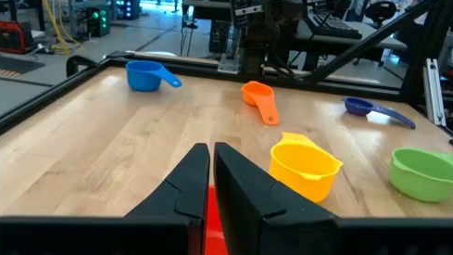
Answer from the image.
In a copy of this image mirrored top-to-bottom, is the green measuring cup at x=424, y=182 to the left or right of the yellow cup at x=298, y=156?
right
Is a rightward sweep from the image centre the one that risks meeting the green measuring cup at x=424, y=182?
yes
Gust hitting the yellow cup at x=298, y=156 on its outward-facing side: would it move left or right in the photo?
left
